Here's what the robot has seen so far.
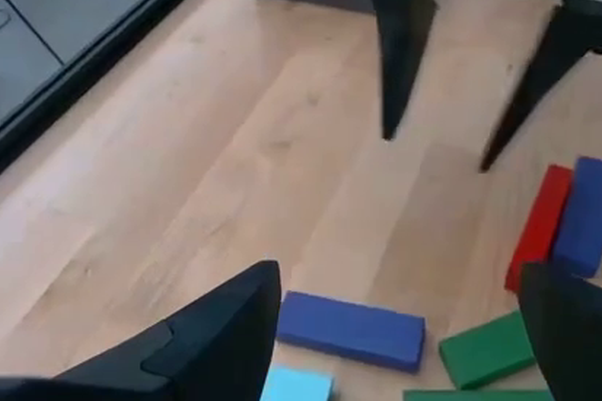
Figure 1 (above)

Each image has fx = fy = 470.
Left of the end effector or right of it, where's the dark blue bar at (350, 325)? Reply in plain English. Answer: Left, judging by the image.
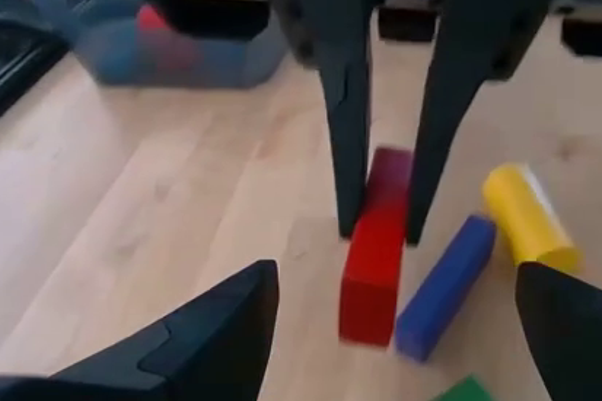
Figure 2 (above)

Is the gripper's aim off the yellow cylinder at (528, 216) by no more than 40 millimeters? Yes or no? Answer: no
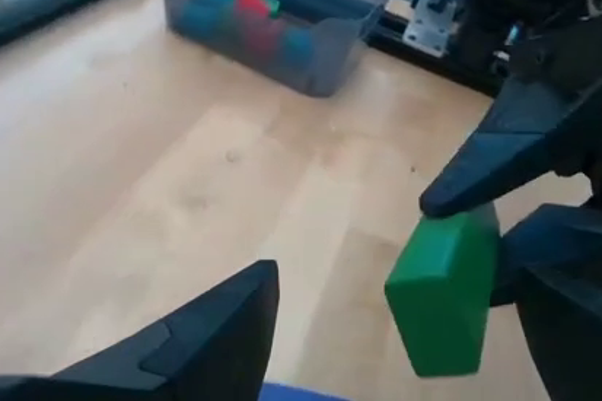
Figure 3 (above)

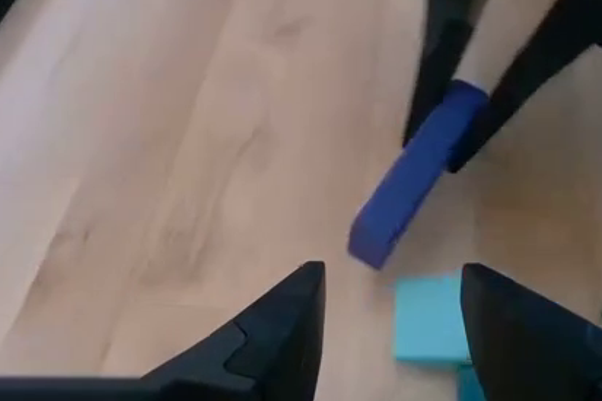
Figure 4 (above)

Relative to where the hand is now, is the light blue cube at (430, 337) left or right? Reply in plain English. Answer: I'd say right.
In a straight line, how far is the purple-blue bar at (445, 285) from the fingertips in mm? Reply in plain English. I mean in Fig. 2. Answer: Roughly 116 millimeters.
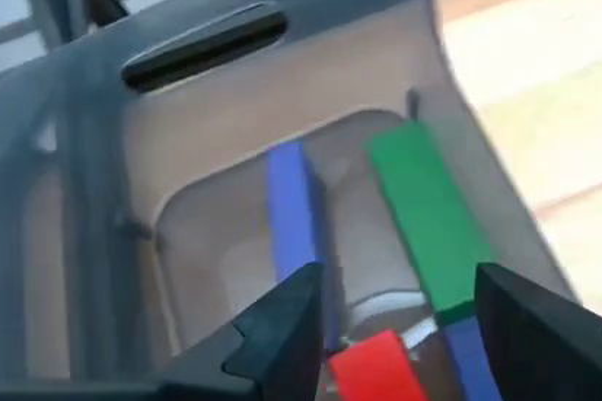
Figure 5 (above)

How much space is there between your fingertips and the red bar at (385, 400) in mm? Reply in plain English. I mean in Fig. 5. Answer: Close to 57 millimeters.
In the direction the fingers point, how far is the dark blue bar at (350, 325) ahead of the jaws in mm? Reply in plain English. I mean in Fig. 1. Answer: 108 millimeters along the approach axis.
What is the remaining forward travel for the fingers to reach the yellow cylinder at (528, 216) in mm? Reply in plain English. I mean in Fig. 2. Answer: That'd be 120 millimeters.
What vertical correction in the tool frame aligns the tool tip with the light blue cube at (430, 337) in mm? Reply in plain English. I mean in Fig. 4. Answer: Nudge it 38 millimeters down.
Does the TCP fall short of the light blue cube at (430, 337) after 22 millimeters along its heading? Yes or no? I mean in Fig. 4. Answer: yes
